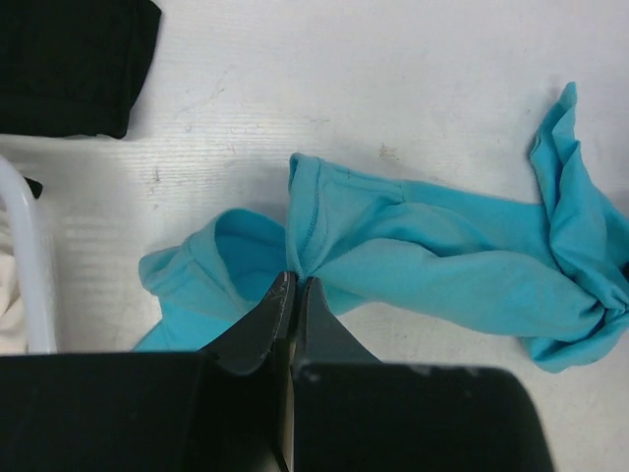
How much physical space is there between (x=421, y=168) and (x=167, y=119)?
21.8 cm

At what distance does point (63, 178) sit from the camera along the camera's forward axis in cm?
29.7

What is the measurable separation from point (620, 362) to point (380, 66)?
0.408 metres

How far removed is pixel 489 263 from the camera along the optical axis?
1.026 ft

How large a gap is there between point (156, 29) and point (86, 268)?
19.3cm

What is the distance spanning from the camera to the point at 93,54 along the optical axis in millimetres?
249

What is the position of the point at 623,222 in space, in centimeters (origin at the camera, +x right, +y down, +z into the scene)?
(29.3, -1.7, 35.9)

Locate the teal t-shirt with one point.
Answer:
(432, 260)

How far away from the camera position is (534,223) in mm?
365

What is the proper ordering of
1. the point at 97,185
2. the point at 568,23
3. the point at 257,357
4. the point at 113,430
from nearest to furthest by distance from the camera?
the point at 113,430 → the point at 257,357 → the point at 97,185 → the point at 568,23

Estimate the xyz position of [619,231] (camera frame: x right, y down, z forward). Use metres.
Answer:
(0.292, -0.008, 0.363)

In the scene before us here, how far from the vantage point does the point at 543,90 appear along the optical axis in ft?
1.155

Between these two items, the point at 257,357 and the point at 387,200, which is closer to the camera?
the point at 257,357

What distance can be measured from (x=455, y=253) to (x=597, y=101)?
0.210m

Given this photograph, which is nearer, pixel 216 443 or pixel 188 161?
pixel 216 443

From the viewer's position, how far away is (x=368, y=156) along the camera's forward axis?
33.5 cm

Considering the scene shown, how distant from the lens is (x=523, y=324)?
34.1cm

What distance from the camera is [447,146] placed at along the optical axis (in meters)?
0.345
